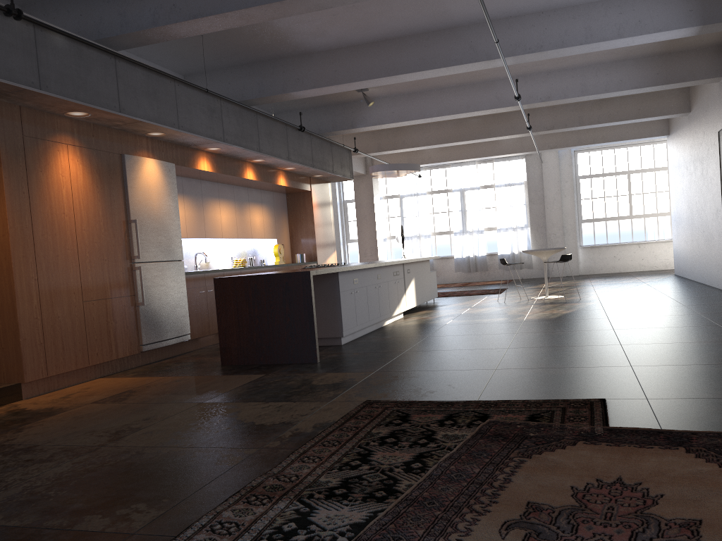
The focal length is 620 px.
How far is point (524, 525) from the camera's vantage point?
7.54ft

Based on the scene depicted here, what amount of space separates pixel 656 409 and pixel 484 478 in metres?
1.55

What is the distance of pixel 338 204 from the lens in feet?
68.0

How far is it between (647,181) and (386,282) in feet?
39.9

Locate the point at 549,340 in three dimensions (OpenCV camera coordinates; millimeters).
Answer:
(1757, 613, 6769)

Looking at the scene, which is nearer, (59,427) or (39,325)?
(59,427)

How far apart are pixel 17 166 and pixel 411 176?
15155 millimetres

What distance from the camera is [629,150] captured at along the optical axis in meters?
18.5

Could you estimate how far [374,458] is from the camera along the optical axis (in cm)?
321

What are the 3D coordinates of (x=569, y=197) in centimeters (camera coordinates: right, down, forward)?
(547, -261, 1878)

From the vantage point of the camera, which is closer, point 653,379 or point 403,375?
point 653,379

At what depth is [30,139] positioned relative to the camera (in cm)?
590

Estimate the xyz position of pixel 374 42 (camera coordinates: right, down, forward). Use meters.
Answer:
(-0.18, -3.28, 8.48)

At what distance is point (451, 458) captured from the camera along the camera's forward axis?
308cm

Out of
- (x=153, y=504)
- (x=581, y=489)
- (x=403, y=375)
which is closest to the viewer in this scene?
(x=581, y=489)

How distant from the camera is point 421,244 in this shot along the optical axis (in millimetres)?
20102

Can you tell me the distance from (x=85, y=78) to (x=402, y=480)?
16.9ft

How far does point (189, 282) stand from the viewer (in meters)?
8.21

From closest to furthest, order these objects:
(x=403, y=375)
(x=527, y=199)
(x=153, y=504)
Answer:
(x=153, y=504) < (x=403, y=375) < (x=527, y=199)

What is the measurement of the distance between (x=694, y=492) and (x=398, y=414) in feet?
6.54

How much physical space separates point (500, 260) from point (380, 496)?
9592mm

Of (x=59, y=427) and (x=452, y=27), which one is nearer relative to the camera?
(x=59, y=427)

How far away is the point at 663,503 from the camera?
2397mm
